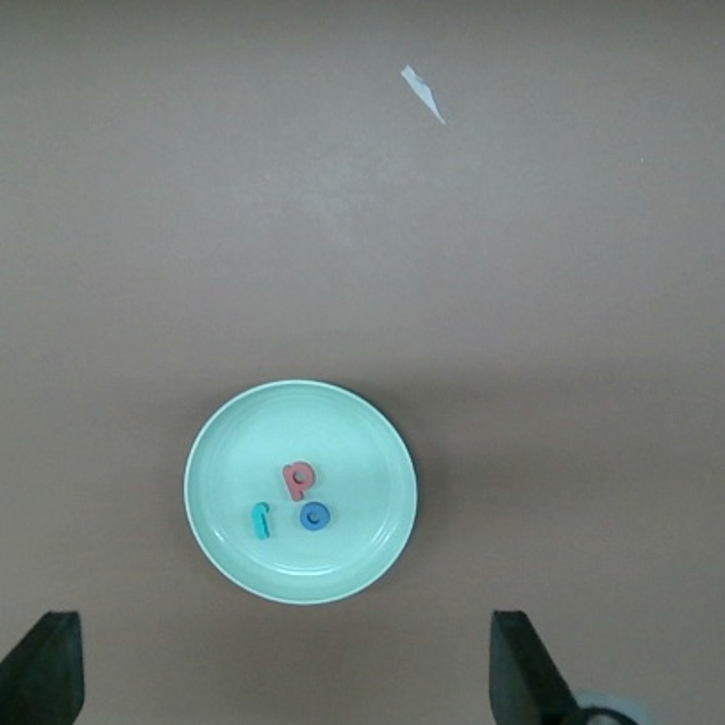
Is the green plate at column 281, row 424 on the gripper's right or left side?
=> To grasp the green plate, the jaws have to slide left.
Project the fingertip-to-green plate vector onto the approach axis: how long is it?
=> The forward offset of the green plate from the gripper's fingertips along the gripper's pointing direction is 431 mm.
